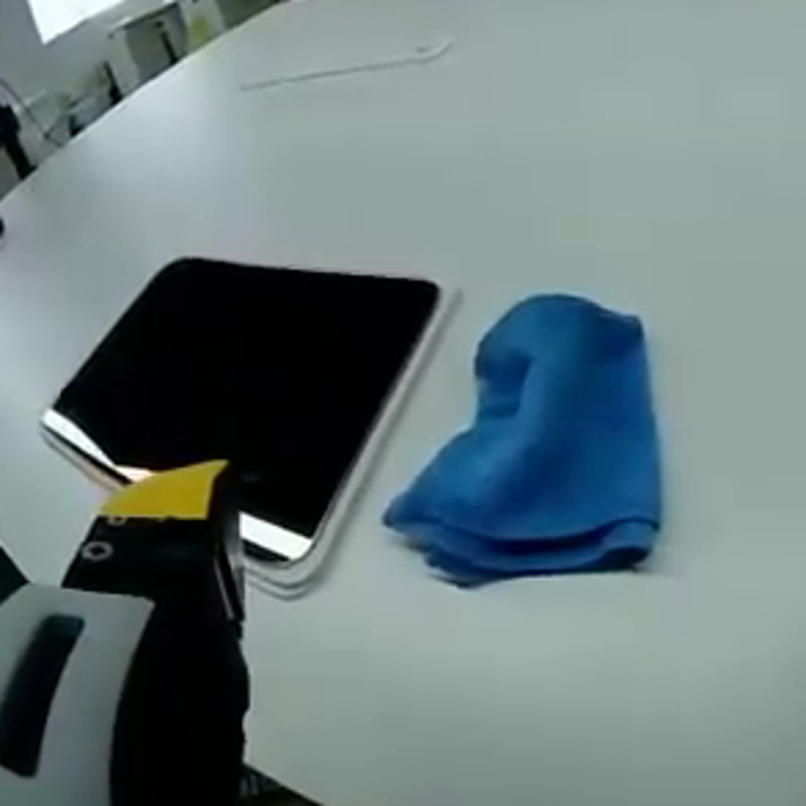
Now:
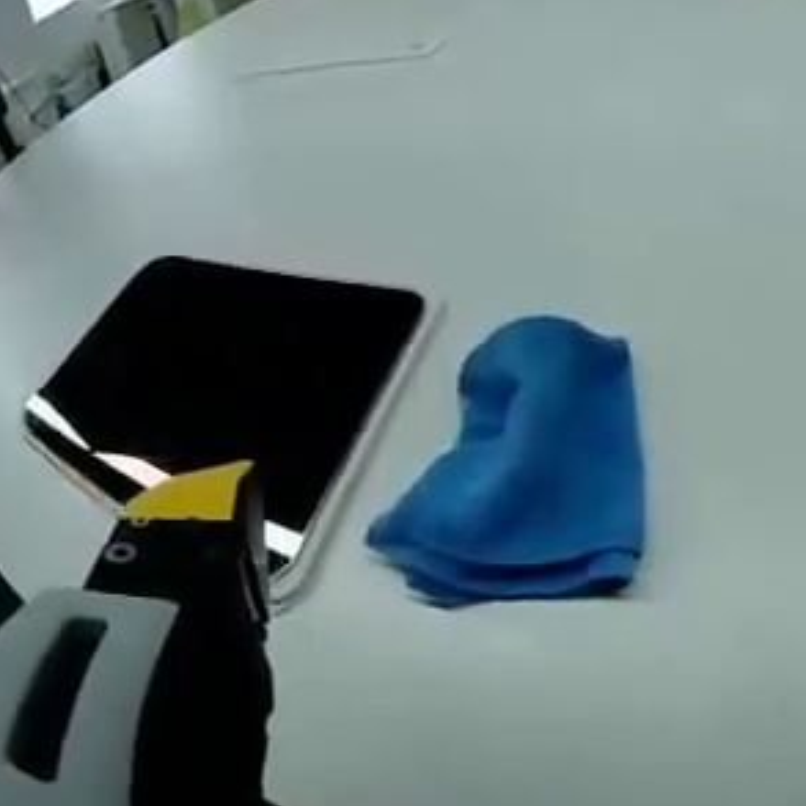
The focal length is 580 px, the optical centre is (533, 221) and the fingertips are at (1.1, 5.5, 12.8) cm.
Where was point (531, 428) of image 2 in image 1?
[546, 402]
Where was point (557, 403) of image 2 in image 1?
[569, 376]
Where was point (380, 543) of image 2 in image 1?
[399, 522]
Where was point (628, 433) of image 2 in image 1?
[642, 406]
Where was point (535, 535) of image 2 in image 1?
[551, 508]
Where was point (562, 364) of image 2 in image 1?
[574, 339]
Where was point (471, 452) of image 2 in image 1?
[487, 431]
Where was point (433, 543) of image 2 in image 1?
[451, 519]
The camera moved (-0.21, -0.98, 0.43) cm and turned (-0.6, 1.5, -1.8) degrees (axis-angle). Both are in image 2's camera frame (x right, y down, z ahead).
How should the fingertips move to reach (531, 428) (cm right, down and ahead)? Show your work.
In image 1: (546, 402)
Lens distortion: small
With the camera's turn undone = (546, 402) rotated by (0.6, -1.5, 1.8) degrees = (525, 395)
Disparity in y = 395 − 428 = -33 px
Pixels from centre = 395 − 221 = 174 px
Depth = (focal length × move down − pixels from centre × move ahead) ÷ disparity = (580 × (-0.98) − 174 × 0.43) ÷ (-33) = (-568.4 − 74.82) ÷ (-33) = -643.22 ÷ (-33) = 19.5 cm
Right of the camera ≈ -0.1 cm
Down from the camera ≈ 7.3 cm
Offset = (right, down, depth) − fingertips = (-0.1, 7.3, 19.5) − (1.1, 5.5, 12.8) = (-1.2, 1.8, 6.7) cm
If I closed now, would that point be between the fingertips? no
